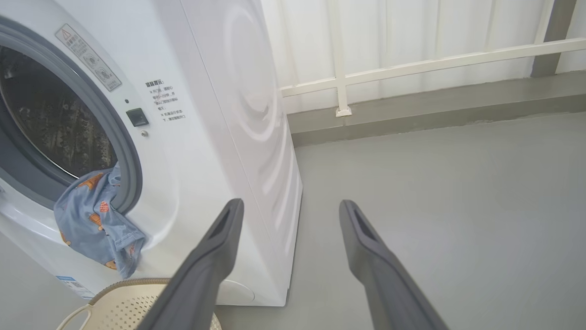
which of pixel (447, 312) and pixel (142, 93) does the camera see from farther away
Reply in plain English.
That would be pixel (447, 312).
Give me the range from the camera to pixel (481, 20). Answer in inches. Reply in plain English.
About 41 in from the camera.
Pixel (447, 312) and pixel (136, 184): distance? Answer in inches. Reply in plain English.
Roughly 24 in.
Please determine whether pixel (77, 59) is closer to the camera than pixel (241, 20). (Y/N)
Y
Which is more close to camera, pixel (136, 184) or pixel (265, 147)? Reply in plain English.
The nearer one is pixel (136, 184).
